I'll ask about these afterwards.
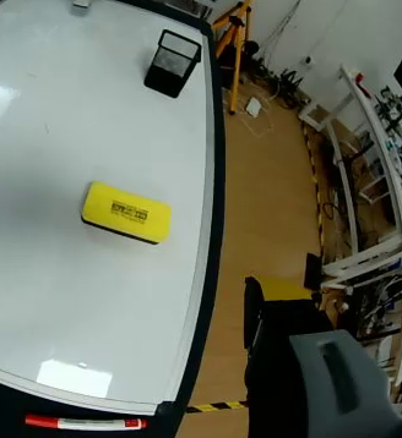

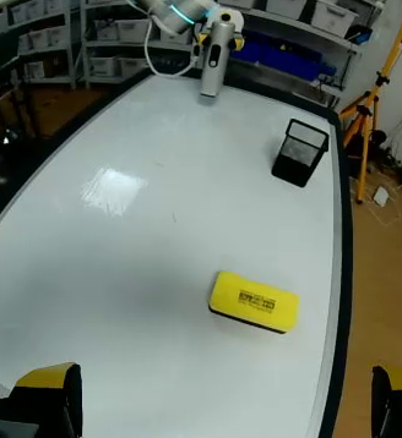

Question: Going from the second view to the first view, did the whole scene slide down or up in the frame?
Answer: Up

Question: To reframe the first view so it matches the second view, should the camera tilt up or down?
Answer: Up

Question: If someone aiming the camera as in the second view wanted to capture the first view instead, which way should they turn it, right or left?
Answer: Right

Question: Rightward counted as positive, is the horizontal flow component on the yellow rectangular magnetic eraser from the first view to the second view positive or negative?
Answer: Positive

